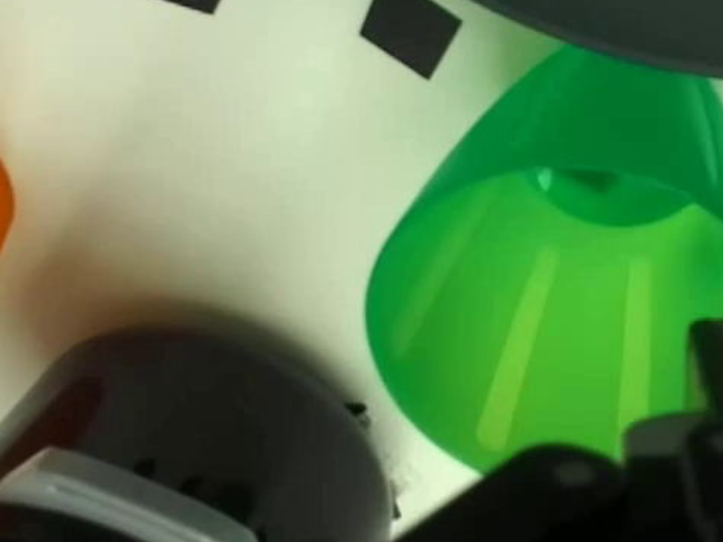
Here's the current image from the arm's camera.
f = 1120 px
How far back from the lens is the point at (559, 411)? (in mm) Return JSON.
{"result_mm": 234}
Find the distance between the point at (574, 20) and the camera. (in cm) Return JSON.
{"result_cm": 20.6}
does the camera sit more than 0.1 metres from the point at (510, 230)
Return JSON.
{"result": true}
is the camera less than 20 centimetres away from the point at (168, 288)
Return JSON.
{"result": false}
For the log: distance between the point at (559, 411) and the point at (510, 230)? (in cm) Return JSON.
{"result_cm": 4.6}
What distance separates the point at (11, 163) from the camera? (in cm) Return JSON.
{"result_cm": 31.3}
